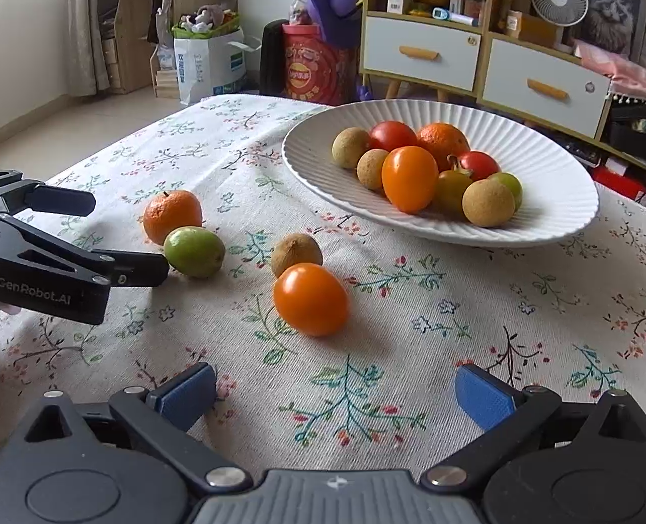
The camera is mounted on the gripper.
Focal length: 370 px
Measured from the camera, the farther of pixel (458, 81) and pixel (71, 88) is pixel (71, 88).
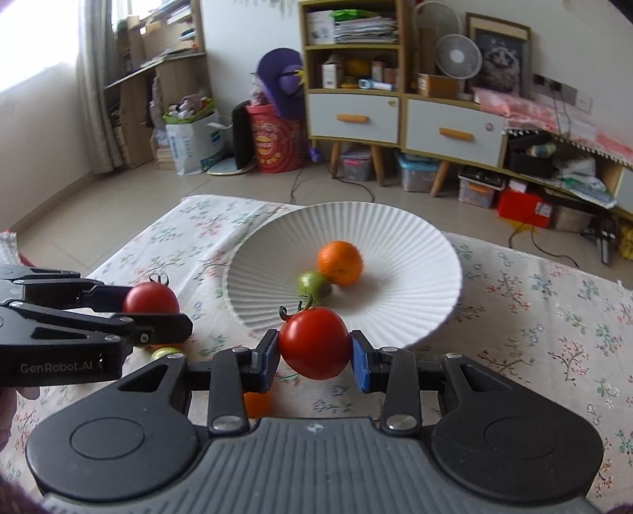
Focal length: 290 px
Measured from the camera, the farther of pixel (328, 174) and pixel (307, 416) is pixel (328, 174).
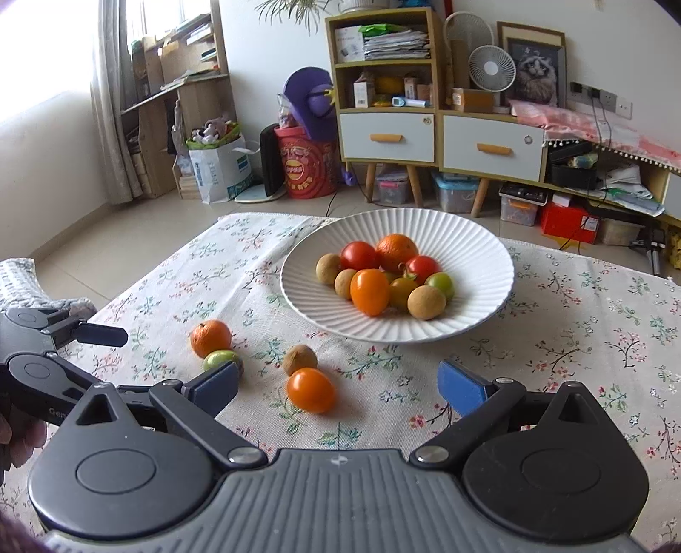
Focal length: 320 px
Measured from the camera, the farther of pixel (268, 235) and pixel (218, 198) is pixel (218, 198).
